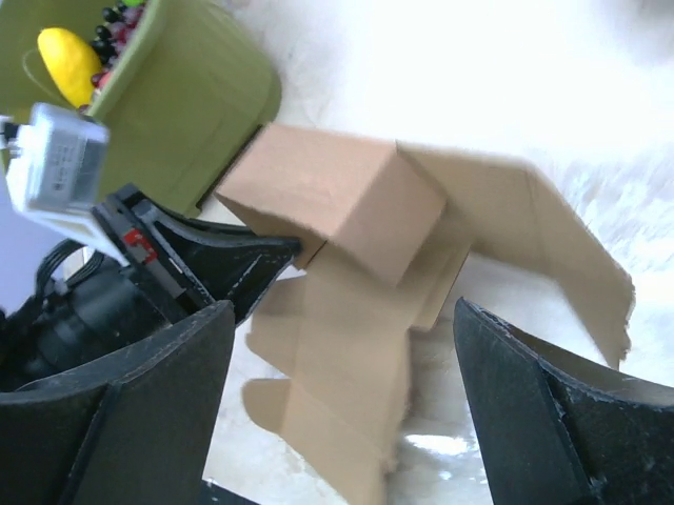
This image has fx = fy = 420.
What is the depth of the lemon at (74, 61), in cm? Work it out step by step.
Actual span ≈ 6.3 cm
Edges: (51, 75), (93, 51)
Apparent span = sqrt((93 - 51)^2 + (75 - 51)^2) = 48 px
Distance = focal length * actual span / apparent span = 420 * 6.3 / 48 = 55.1 cm
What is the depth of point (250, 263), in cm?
27.6
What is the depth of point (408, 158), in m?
0.207
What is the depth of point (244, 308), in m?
0.279
